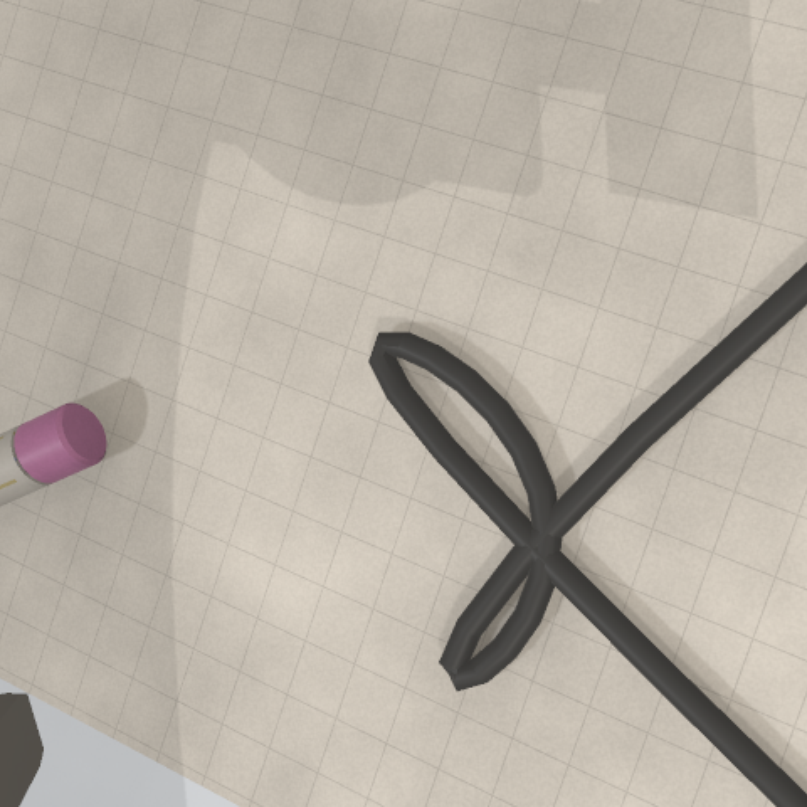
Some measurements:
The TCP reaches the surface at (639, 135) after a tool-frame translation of 2.0 cm to the right, 2.5 cm up and 15.0 cm forward.
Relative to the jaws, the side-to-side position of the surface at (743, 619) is 4.4 cm to the right.
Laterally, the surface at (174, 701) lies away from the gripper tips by 8.8 cm to the left.
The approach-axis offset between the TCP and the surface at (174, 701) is 10.7 cm.
